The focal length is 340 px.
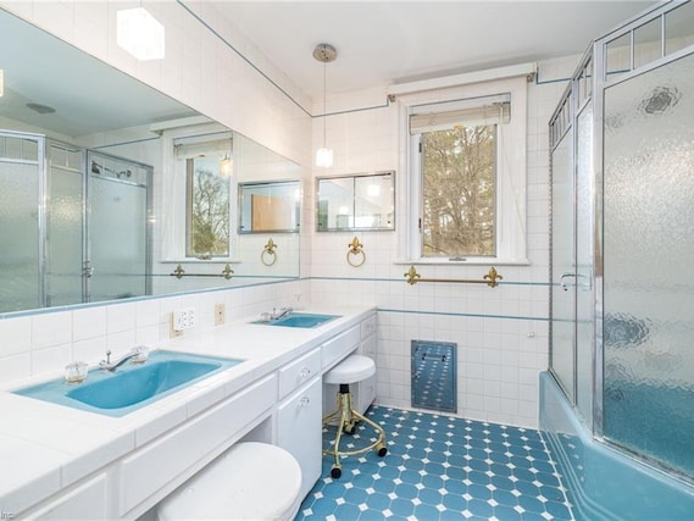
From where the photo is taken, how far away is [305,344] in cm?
159

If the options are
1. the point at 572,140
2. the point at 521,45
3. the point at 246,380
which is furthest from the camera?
the point at 521,45

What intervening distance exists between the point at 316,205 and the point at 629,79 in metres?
2.16

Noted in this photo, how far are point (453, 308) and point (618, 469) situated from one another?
1.35m

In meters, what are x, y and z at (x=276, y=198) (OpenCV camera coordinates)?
(-0.50, -0.45, 2.48)

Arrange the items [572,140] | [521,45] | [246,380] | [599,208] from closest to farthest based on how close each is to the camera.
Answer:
[246,380], [599,208], [572,140], [521,45]

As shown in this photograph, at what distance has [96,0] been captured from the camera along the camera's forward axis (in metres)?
1.34

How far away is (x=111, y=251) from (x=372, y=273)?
179 centimetres

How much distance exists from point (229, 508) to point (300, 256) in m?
2.03

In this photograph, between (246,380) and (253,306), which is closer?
(246,380)

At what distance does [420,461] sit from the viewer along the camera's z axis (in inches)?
77.4

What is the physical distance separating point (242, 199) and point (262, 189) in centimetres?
23

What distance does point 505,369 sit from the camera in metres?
2.43

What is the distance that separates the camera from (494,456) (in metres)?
2.01

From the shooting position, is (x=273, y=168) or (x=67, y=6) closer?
(x=67, y=6)

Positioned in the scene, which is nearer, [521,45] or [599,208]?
[599,208]

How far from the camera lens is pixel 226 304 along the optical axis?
199cm

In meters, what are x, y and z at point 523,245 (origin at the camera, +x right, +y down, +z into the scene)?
(1.25, -0.10, 2.37)

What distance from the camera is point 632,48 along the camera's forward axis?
1364mm

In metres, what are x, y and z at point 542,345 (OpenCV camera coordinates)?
(1.37, 0.60, 2.35)

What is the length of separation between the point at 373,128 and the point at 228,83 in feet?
3.87

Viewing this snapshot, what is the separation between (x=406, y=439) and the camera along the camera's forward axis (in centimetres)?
221

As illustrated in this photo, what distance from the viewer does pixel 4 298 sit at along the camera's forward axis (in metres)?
1.08
